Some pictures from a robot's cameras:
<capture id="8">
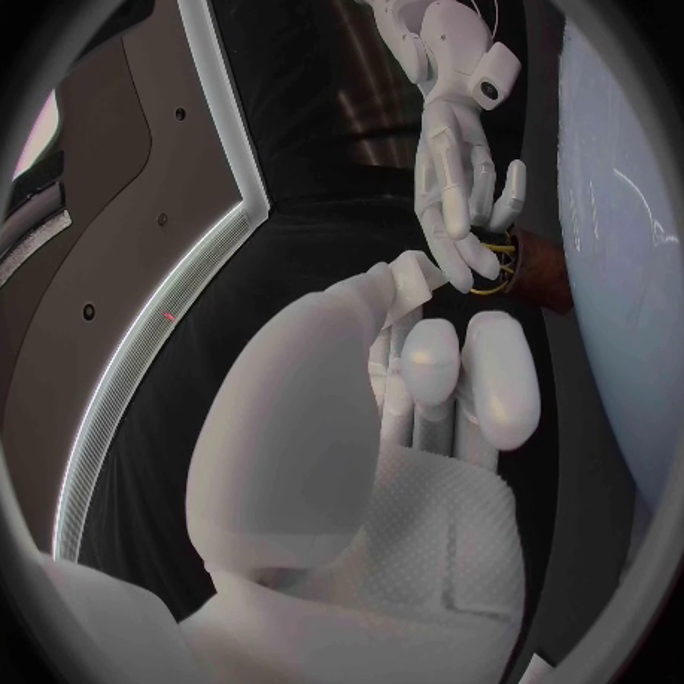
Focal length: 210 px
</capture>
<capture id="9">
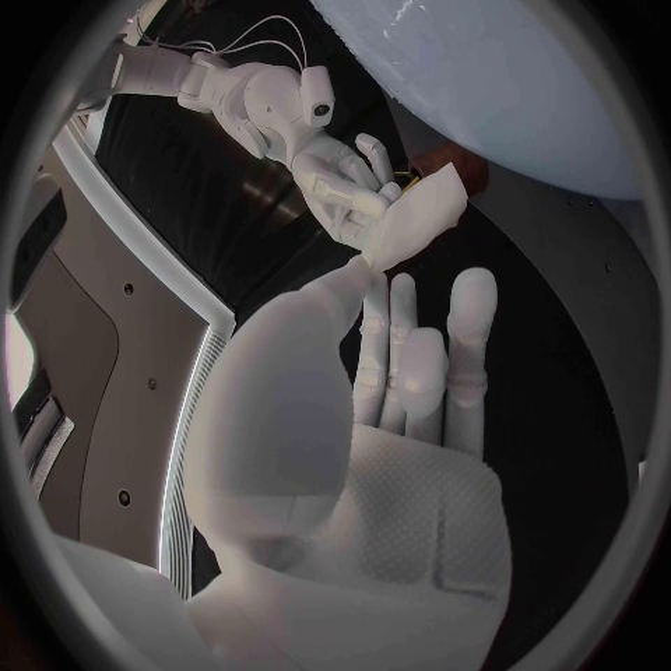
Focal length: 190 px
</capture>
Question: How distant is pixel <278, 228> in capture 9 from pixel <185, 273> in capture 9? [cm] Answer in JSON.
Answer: {"answer_cm": 82.6}

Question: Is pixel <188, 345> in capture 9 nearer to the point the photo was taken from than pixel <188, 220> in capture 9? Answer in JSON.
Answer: {"answer": false}

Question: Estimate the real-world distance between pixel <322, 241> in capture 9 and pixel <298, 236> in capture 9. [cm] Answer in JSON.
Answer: {"answer_cm": 19.5}

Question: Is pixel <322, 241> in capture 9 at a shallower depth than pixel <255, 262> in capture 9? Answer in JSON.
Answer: {"answer": true}

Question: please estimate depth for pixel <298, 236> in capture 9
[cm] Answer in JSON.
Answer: {"answer_cm": 122.2}

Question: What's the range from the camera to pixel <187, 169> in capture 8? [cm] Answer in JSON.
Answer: {"answer_cm": 85.2}

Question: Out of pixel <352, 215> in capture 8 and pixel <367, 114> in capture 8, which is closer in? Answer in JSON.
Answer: {"answer": "pixel <367, 114> in capture 8"}

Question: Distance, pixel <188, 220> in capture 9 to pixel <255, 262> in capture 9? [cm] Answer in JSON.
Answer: {"answer_cm": 56.9}

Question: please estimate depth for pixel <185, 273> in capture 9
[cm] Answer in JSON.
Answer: {"answer_cm": 118.9}

